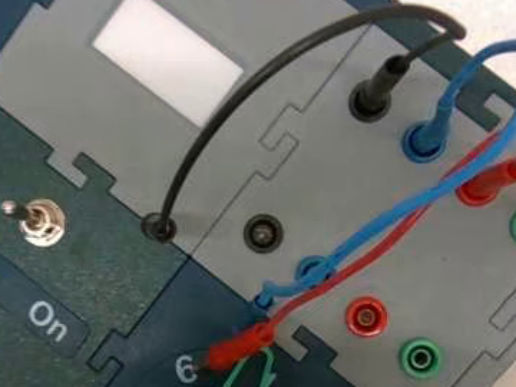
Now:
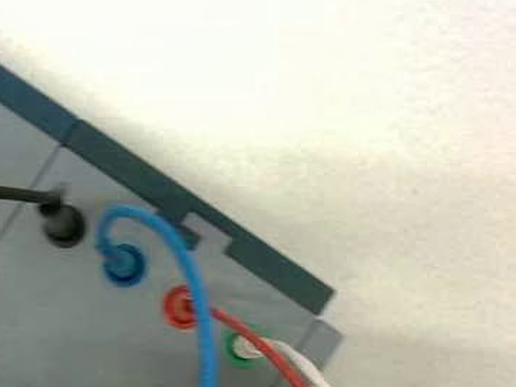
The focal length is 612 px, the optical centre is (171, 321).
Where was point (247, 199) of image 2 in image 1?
hidden
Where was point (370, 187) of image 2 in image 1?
out of view
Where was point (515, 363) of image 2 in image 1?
out of view
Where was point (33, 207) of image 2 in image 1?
[340, 81]
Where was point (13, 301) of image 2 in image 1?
[312, 170]
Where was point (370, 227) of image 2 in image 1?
out of view
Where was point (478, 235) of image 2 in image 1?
out of view
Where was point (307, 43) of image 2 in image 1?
out of view
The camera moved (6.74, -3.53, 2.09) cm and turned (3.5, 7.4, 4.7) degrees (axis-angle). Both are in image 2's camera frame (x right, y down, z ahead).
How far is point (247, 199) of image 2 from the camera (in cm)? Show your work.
Match in image 1: hidden, so can't triangulate
Depth by eye ≈ 28.1 cm
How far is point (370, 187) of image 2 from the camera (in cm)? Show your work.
Match in image 1: out of view, so can't triangulate
Depth by eye ≈ 28.2 cm
